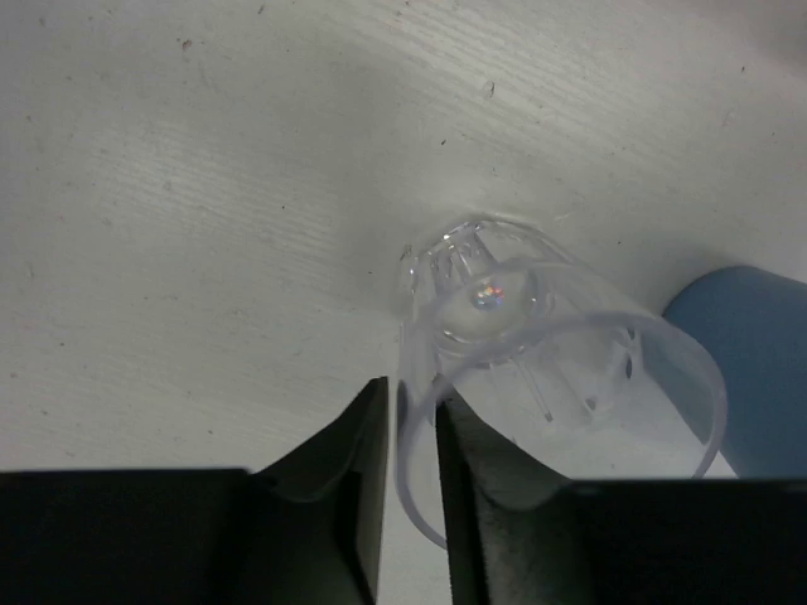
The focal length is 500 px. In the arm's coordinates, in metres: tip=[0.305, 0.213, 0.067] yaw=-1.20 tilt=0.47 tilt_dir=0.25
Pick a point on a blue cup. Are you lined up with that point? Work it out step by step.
Blue cup: at (744, 359)
Where the gripper would land: (402, 297)
Gap right in the image ~ 0.110 m
Gap up in the image ~ -0.003 m
Image right, in the arm's axes = (cos(yaw), sin(yaw)) = (cos(-1.20), sin(-1.20)) = (0.362, -0.932)
Image up, in the arm's axes = (-sin(yaw), cos(yaw)) = (0.932, 0.362)
Move = gap right * image right + gap up * image up = 0.110 * (0.362, -0.932) + (-0.003) * (0.932, 0.362) = (0.037, -0.104) m
Goal = tip + move = (0.305, 0.213) + (0.037, -0.104) = (0.342, 0.109) m
Distance to move = sqrt(0.037**2 + (-0.104)**2) = 0.110 m
Lined up (within 0.02 m)? 0.110 >= 0.02, so no
